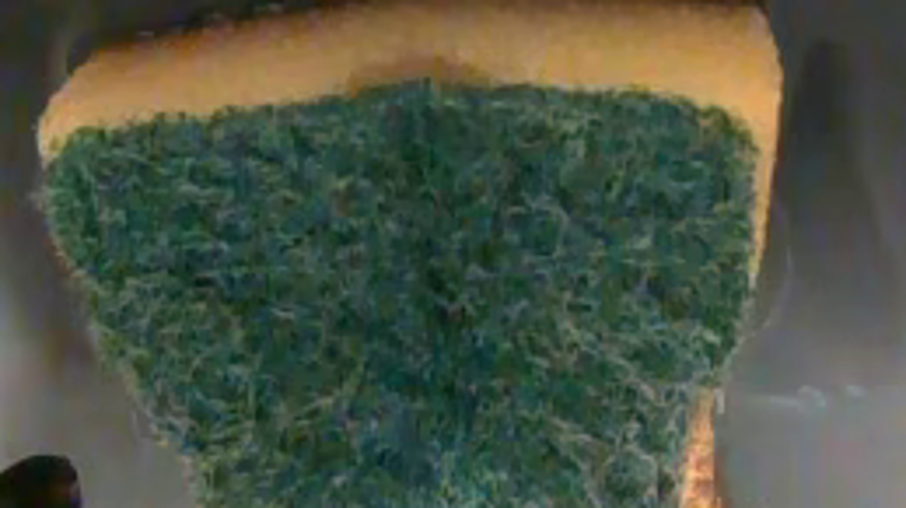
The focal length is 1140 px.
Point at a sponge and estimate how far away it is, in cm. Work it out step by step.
Pixel: (400, 194)
Opposite edges: (113, 367), (722, 367)
Span in pixels = 722 - 113 = 609 px
Real span ≈ 4.3 cm
Depth = focal length × real span / span in pixels = 1140 × 4.3 / 609 = 8.0 cm
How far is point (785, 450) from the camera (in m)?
0.117
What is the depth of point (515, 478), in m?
0.082
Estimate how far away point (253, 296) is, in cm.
7.9
